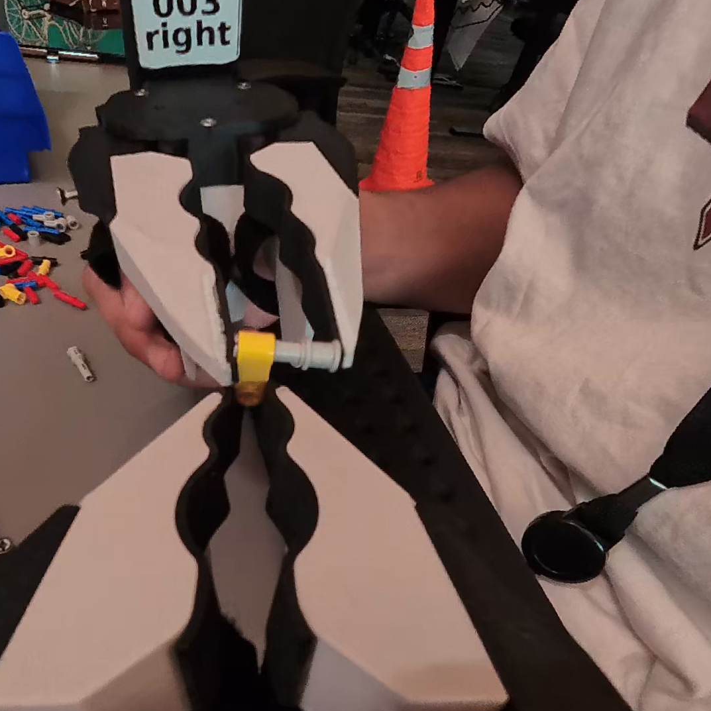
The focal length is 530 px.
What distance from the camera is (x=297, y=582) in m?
0.075

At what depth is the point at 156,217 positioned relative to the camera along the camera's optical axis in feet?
0.494

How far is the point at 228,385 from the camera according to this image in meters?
0.125

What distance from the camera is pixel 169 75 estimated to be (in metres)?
0.224

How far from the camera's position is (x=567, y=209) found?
12.18 inches

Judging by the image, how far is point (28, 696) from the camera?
0.169 ft

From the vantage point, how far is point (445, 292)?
409 mm

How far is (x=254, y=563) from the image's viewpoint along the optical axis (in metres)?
0.211

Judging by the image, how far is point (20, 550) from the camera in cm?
7.2

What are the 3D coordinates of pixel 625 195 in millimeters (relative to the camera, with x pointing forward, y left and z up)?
(280, -111, 63)

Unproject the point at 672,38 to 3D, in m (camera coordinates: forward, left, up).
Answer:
(0.276, -0.120, 0.121)
